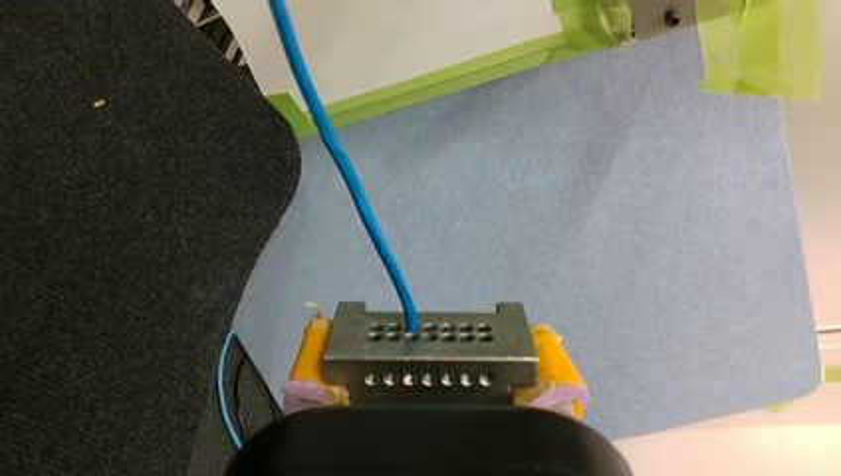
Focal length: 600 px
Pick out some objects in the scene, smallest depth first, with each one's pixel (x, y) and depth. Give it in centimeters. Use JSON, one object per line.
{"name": "green tape", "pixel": [748, 46], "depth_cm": 42.0}
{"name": "green tape", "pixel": [588, 24], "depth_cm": 43.6}
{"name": "black fabric mat", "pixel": [143, 181], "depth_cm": 44.1}

